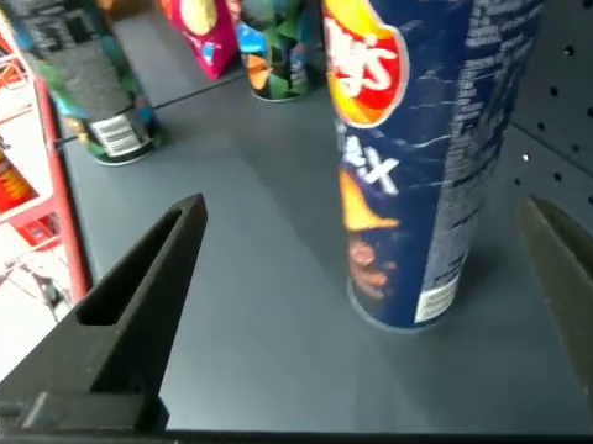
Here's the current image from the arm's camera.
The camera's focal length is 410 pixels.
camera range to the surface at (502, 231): 26.3cm
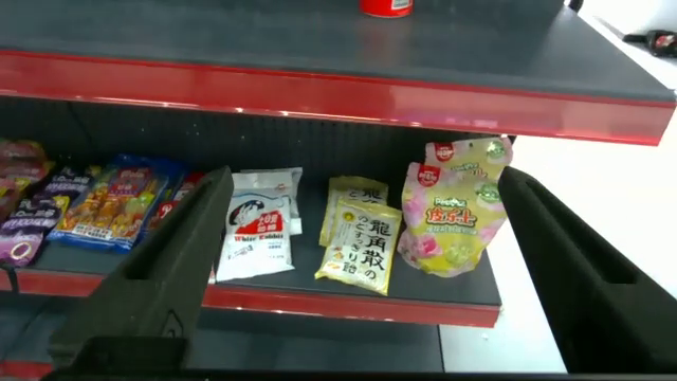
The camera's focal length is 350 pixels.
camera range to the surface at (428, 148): 59.7cm
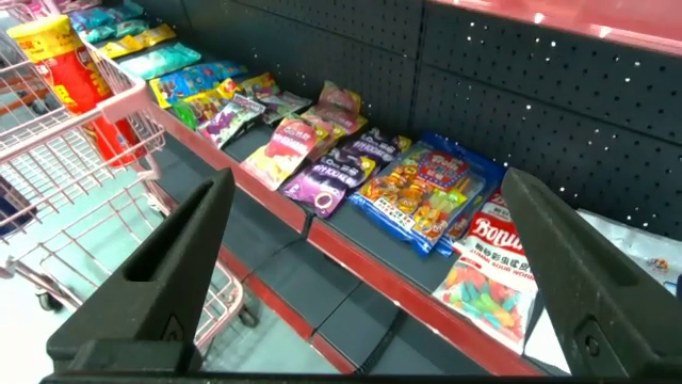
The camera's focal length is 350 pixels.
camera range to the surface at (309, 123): 72.9cm
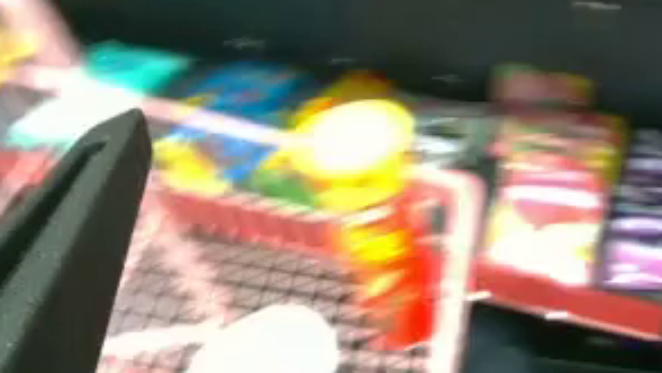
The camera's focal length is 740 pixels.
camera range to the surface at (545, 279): 76.6cm
